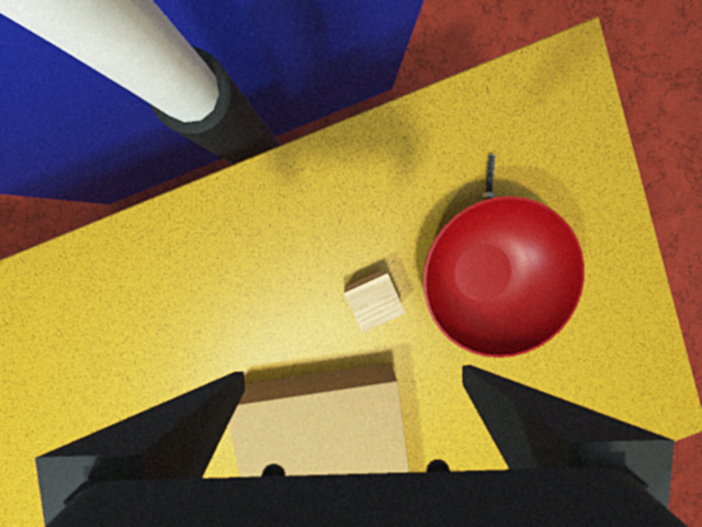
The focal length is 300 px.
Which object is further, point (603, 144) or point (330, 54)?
point (330, 54)

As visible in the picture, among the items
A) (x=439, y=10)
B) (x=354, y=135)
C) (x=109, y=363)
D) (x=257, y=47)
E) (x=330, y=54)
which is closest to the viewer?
(x=354, y=135)

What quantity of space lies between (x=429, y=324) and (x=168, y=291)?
0.325 meters

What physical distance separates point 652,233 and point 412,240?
0.300 m

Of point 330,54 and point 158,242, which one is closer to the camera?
point 158,242

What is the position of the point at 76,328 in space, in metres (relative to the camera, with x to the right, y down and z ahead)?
(-0.338, 0.080, 0.369)

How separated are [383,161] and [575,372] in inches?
14.52

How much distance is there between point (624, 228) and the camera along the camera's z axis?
373mm

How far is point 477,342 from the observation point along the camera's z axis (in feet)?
1.145

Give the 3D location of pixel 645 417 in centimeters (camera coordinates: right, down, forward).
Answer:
(39.6, 20.7, 40.4)

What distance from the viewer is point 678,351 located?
394 mm

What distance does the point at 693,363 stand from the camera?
1.318 metres

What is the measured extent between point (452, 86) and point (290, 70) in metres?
0.576

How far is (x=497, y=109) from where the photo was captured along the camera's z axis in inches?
13.84

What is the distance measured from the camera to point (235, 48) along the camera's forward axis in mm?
614

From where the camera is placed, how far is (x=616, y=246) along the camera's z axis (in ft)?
1.230

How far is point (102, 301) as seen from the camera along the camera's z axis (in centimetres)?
36.6

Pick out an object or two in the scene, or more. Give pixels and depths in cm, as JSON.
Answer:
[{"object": "block", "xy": [373, 301], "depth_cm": 34.0}, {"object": "bolt", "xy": [489, 178], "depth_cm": 35.2}, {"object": "bowl", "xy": [504, 277], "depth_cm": 37.2}, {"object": "box", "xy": [321, 424], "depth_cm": 34.0}]
